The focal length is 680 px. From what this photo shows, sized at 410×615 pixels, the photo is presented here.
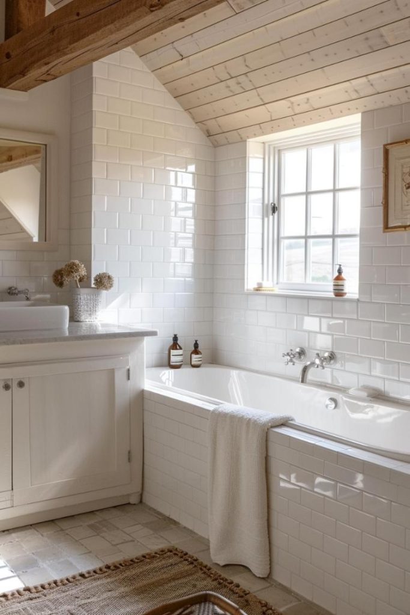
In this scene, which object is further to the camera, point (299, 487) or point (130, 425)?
point (130, 425)

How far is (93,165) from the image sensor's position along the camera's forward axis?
413cm

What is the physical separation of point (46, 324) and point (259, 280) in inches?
62.9

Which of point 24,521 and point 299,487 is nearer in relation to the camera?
point 299,487

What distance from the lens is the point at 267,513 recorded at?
2.84 m

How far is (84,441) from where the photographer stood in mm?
3566

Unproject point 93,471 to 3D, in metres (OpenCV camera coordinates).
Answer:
(-0.59, 0.87, 3.60)

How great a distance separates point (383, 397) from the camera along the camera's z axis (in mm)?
3557

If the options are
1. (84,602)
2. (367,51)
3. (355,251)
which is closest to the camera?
(84,602)

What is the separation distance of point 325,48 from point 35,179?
1.91 meters

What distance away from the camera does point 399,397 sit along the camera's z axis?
3.47 meters

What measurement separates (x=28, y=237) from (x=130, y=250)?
0.63 meters

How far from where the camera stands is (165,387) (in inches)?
149

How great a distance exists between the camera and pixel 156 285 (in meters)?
4.48

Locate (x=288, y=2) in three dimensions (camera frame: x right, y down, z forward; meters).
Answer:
(0.40, -1.47, 3.26)

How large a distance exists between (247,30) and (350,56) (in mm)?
600

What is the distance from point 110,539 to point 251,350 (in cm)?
168

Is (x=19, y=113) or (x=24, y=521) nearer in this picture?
(x=24, y=521)

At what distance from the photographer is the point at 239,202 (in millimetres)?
4551

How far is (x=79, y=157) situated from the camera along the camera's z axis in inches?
167

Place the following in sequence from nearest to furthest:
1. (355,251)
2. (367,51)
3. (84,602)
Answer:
(84,602) → (367,51) → (355,251)

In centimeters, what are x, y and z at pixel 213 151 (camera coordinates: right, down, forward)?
(6, -110, 474)

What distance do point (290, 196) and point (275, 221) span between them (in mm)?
202
